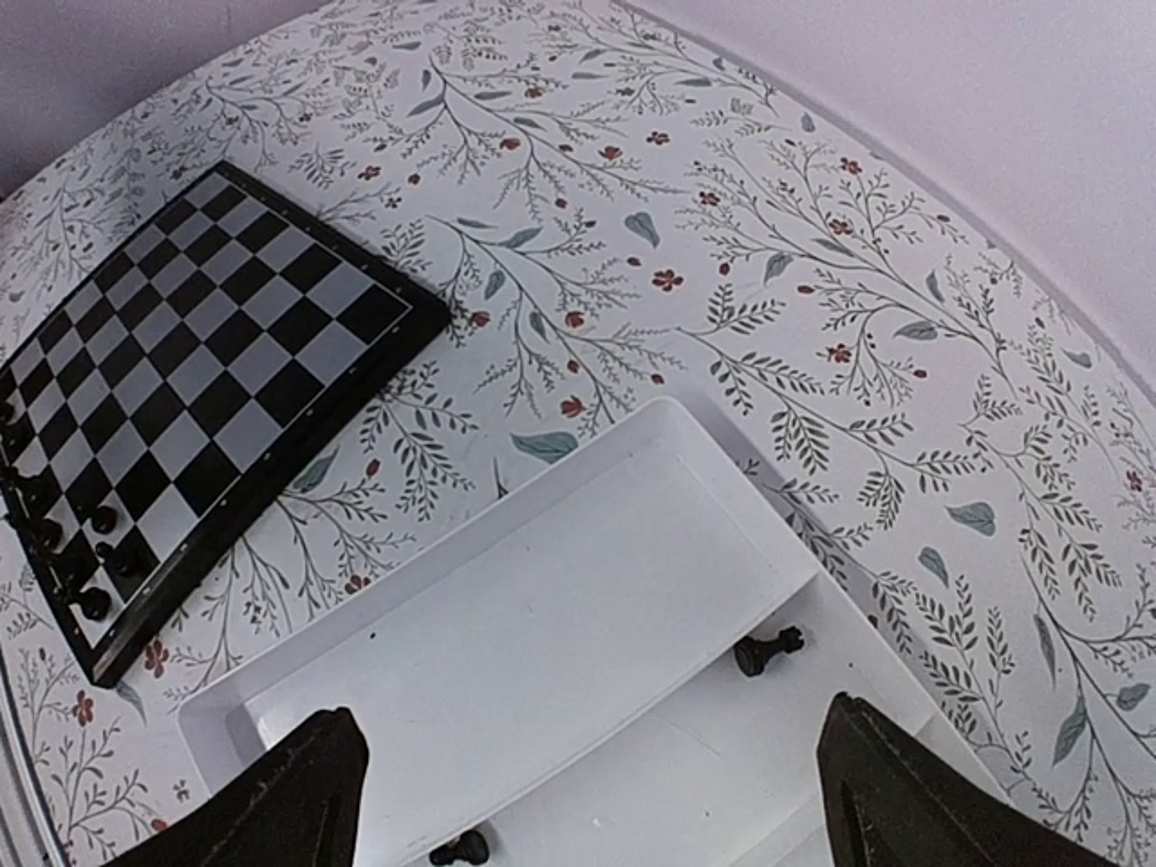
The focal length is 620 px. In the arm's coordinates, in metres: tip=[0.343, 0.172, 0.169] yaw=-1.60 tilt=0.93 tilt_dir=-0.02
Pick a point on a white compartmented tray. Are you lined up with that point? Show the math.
White compartmented tray: at (535, 631)
Going straight down, the gripper lands at: (592, 738)
Offset right in the image: about -0.023 m
Offset up in the image: about 0.046 m
Image right, in the arm's axes = (cos(yaw), sin(yaw)) = (cos(-1.60), sin(-1.60)) = (-0.029, -1.000)
Image up, in the arm's axes = (-sin(yaw), cos(yaw)) = (1.000, -0.029)
Move = offset right * image right + offset up * image up = -0.023 * (-0.029, -1.000) + 0.046 * (1.000, -0.029) = (0.047, 0.022) m
New position = tip + move = (0.343, 0.172) + (0.047, 0.022) = (0.390, 0.194) m
Length of the move = sqrt(0.047^2 + 0.022^2) = 0.052 m
Lined up (within 0.02 m)? 0.052 >= 0.02, so no
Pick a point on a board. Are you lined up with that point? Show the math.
Board: at (226, 342)
Going straight down, the gripper lands at: (592, 738)
Offset right in the image: about -0.209 m
Offset up in the image: about 0.200 m
Image right, in the arm's axes = (cos(yaw), sin(yaw)) = (cos(-1.60), sin(-1.60)) = (-0.029, -1.000)
Image up, in the arm's axes = (-sin(yaw), cos(yaw)) = (1.000, -0.029)
Move = offset right * image right + offset up * image up = -0.209 * (-0.029, -1.000) + 0.200 * (1.000, -0.029) = (0.206, 0.203) m
New position = tip + move = (0.343, 0.172) + (0.206, 0.203) = (0.549, 0.375) m
Length of the move = sqrt(0.206^2 + 0.203^2) = 0.289 m
Lined up (within 0.02 m)? 0.289 >= 0.02, so no
